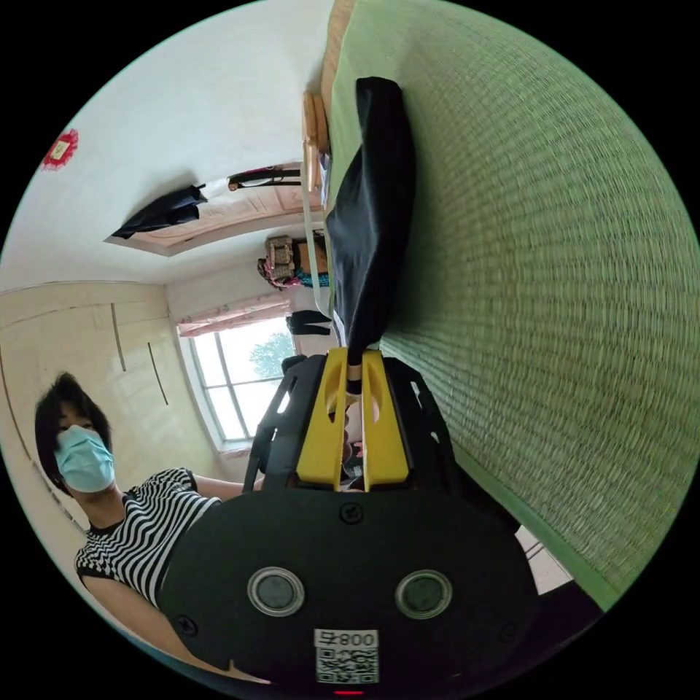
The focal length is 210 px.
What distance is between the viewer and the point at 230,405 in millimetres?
3506

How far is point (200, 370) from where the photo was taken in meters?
3.19

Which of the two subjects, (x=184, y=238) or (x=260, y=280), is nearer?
(x=184, y=238)

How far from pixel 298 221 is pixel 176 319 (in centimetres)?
266.8

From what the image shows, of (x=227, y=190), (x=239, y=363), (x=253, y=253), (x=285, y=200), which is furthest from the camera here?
(x=239, y=363)

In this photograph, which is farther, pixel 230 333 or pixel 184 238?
pixel 230 333

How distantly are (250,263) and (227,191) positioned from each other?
67.01 inches

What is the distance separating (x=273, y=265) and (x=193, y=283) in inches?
66.14

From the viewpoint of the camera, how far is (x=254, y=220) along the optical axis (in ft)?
5.46

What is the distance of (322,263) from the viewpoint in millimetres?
2262

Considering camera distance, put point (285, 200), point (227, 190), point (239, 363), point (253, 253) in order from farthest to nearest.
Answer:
point (239, 363), point (253, 253), point (285, 200), point (227, 190)

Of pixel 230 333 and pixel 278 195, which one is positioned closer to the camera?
pixel 278 195

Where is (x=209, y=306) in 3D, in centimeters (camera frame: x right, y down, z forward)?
(-225.5, -77.5, 269.7)

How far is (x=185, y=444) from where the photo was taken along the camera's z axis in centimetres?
270.1

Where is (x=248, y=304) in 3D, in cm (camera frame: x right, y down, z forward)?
(-155.8, -76.3, 274.6)

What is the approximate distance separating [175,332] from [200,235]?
202.9 centimetres

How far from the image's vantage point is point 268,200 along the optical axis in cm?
136.2

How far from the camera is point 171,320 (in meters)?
2.60

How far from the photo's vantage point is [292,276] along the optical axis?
2202 mm

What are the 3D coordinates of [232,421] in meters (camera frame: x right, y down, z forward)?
(-2.449, 1.312, 3.627)

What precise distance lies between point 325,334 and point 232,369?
5.978 ft

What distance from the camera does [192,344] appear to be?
9.907 ft

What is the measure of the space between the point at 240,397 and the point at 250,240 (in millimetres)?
2758
